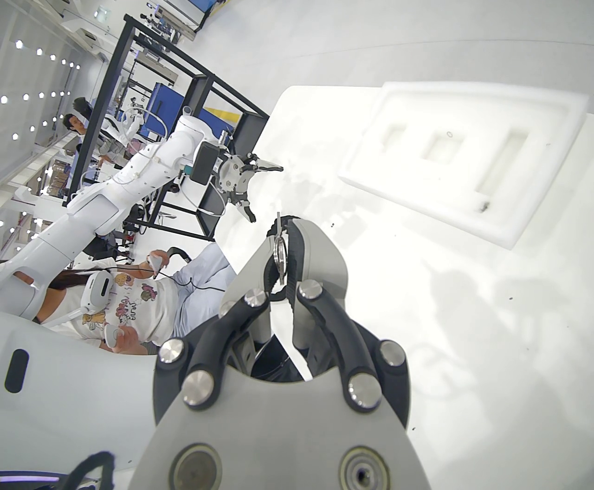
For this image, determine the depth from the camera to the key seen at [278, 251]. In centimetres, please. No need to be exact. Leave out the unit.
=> 11
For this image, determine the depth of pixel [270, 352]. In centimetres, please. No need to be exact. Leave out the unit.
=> 90
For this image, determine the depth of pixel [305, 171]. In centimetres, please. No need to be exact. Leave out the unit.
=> 58
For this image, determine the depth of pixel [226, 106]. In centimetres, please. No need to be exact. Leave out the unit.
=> 260
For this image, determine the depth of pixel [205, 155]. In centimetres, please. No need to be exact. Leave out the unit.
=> 37
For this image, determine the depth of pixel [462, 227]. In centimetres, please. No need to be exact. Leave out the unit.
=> 30
